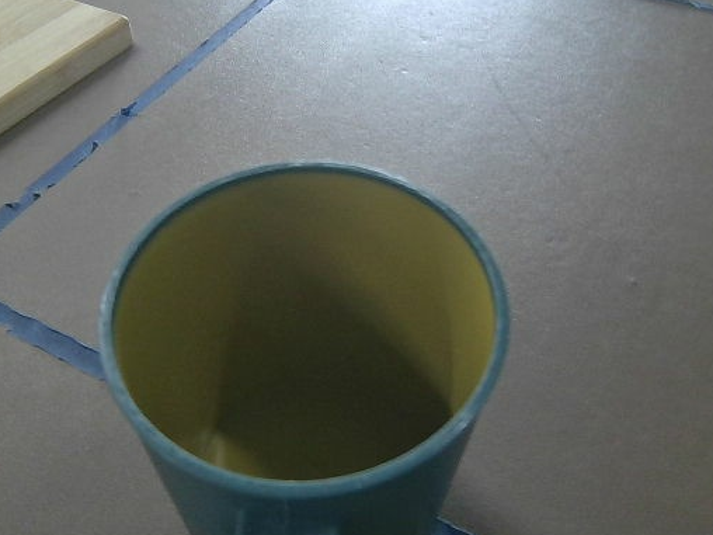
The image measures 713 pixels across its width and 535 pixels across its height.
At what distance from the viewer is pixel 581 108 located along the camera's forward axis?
1.130 feet

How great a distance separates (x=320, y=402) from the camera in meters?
0.212

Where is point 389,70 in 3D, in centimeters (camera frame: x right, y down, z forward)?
(1.8, -11.0, 36.4)

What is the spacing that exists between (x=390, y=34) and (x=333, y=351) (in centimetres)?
25.1

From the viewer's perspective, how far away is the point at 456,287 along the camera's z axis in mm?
159

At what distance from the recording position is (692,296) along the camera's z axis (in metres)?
0.261

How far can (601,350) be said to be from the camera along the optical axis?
0.243m

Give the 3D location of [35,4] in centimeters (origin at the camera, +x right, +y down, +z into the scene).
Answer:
(-18.8, -15.4, 37.0)

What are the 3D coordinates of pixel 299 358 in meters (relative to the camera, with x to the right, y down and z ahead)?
(-0.018, 0.028, 0.204)

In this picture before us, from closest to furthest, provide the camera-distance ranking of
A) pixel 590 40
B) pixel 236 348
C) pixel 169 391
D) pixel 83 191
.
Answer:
pixel 169 391 → pixel 236 348 → pixel 83 191 → pixel 590 40

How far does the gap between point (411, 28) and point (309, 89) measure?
90mm

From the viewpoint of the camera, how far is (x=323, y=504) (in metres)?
0.112

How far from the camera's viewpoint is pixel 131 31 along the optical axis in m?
0.383

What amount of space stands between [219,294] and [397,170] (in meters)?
0.156

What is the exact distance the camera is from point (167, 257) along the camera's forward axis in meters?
0.150

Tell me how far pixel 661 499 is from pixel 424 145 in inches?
7.25

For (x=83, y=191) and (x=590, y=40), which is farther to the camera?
(x=590, y=40)

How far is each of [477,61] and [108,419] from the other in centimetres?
27.6

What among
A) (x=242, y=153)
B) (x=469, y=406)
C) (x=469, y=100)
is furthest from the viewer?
(x=469, y=100)

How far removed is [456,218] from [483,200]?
0.494 ft

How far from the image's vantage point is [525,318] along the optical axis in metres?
0.252

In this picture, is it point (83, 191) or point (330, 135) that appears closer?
point (83, 191)

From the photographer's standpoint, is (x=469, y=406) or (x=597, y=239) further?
(x=597, y=239)
